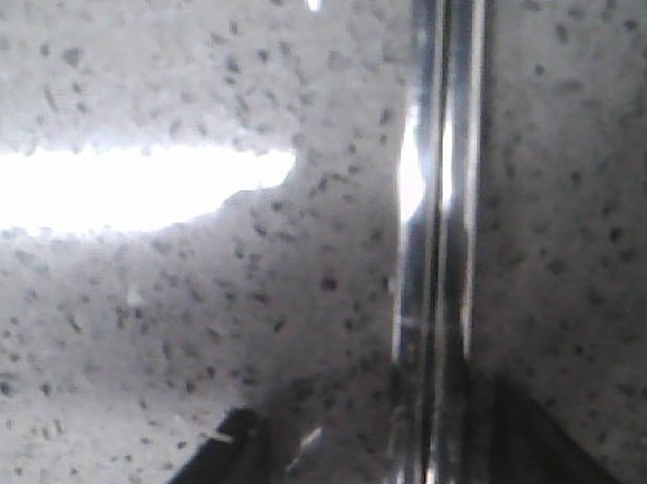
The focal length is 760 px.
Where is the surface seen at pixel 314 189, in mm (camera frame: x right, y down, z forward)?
(-1, -8, 113)

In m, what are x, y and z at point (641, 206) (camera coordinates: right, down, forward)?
(0.047, -0.005, 0.110)

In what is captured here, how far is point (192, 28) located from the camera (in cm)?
10.7

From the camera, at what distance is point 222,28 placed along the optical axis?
0.350ft

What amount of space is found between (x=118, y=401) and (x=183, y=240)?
0.030 meters

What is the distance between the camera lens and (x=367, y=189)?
112mm

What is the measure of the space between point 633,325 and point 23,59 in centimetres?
9.8

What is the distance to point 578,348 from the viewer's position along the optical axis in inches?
4.64

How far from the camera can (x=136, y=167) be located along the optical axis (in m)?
0.114

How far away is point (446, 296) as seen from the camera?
0.382 feet

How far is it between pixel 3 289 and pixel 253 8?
58mm

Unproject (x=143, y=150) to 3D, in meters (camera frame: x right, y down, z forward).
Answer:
(-0.026, -0.013, 0.113)

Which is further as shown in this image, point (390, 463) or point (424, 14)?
point (390, 463)

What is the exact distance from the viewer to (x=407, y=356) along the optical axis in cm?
12.0

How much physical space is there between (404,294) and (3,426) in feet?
0.227

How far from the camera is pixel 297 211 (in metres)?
0.114

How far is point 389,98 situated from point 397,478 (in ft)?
0.207

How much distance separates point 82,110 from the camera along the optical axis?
0.112 metres

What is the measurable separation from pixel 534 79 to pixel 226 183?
4.7 cm
